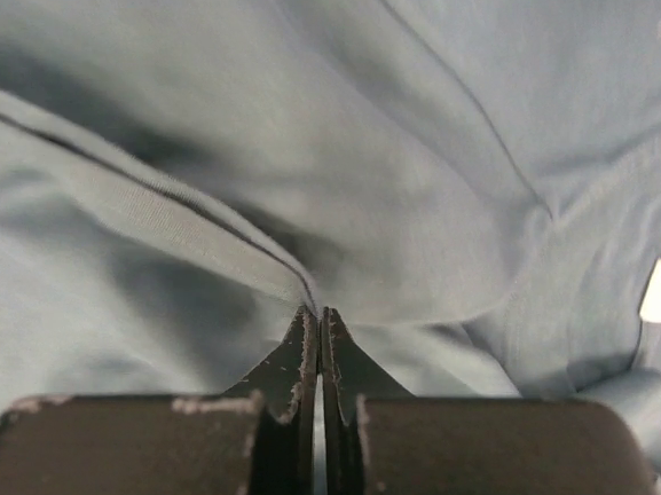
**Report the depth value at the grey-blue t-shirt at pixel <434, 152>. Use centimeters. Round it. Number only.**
17

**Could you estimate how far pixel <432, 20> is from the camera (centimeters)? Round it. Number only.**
15

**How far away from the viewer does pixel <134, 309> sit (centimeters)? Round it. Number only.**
15

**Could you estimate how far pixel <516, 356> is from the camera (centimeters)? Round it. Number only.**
20

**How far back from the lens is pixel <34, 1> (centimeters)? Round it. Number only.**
13

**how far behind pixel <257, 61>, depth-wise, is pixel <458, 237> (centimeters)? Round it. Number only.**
3

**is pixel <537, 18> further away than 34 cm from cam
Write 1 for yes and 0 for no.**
0

